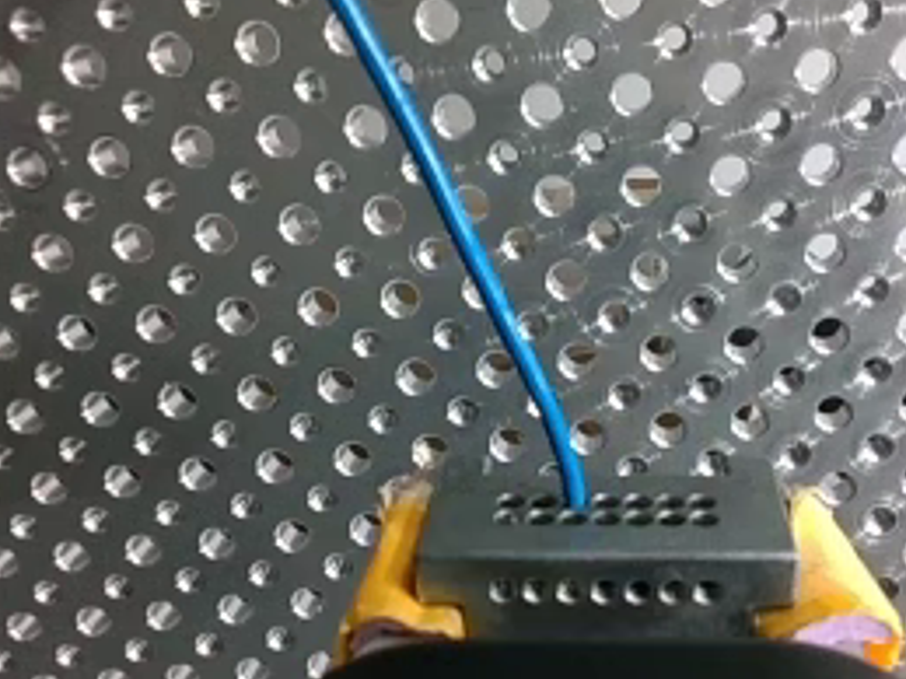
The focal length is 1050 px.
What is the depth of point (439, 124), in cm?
23.6
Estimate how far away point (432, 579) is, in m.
0.12
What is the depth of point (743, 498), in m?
0.12
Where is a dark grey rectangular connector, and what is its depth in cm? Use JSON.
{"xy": [652, 565], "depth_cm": 11.3}
